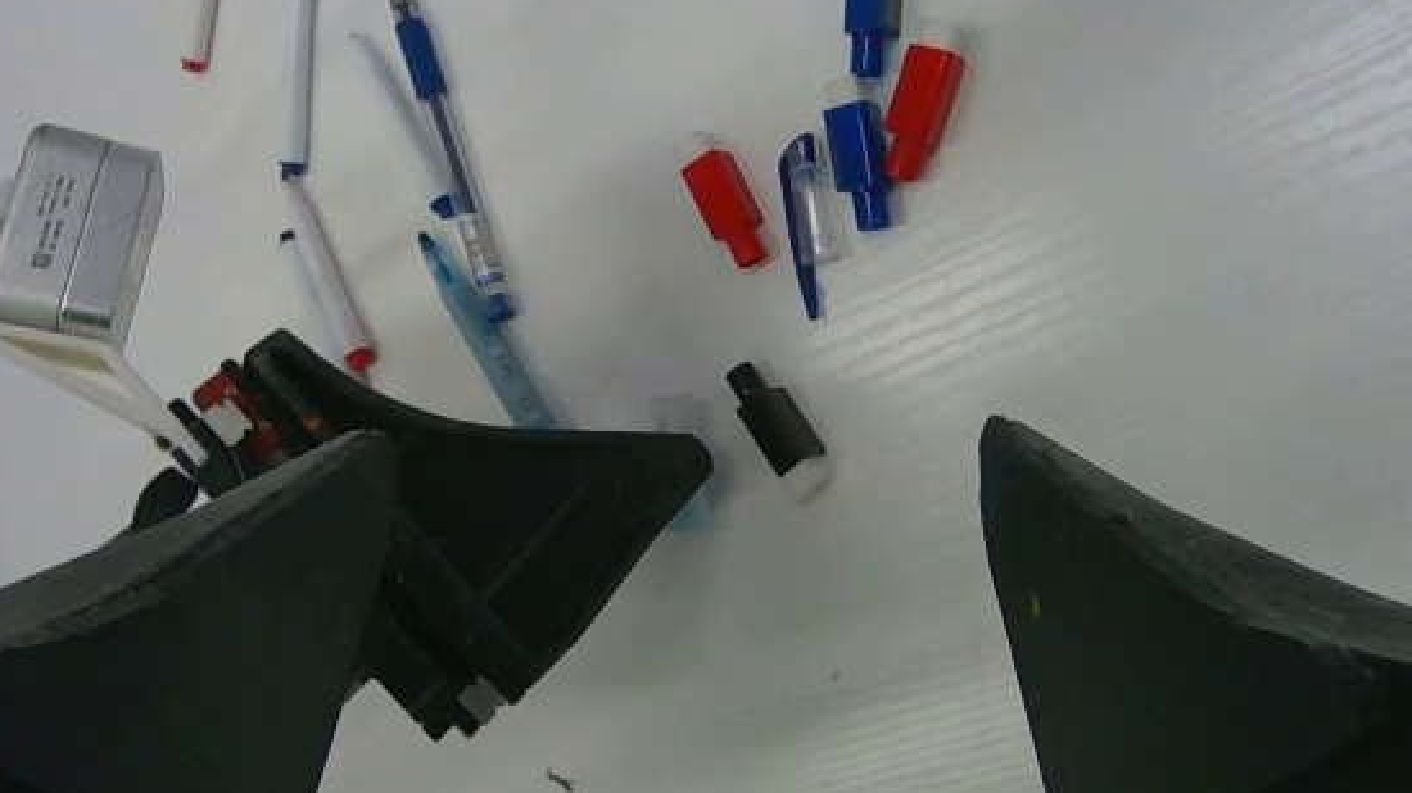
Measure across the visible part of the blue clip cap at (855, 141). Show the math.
Actual size ≈ 3.9 cm
Opposite edges: (847, 82), (868, 229)
Apparent size = √((868 − 847)² + (229 − 82)²) = 148 px
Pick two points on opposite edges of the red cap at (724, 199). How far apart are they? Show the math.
Actual size ≈ 3.6 cm
Opposite edges: (701, 153), (757, 265)
Apparent size = √((757 − 701)² + (265 − 153)²) = 125 px
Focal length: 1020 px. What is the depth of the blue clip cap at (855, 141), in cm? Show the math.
Distance = focal length × actual size / apparent size = 1020 × 3.9 / 148 = 26.9 cm
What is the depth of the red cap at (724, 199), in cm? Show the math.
Distance = focal length × actual size / apparent size = 1020 × 3.6 / 125 = 29.4 cm
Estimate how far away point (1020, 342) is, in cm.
25.5
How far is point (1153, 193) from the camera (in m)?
0.238
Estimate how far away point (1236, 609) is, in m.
0.081
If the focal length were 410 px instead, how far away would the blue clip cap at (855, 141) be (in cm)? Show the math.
Distance = focal length × actual size / apparent size = 410 × 3.9 / 148 = 10.8 cm
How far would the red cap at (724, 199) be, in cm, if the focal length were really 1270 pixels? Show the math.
Distance = focal length × actual size / apparent size = 1270 × 3.6 / 125 = 36.6 cm
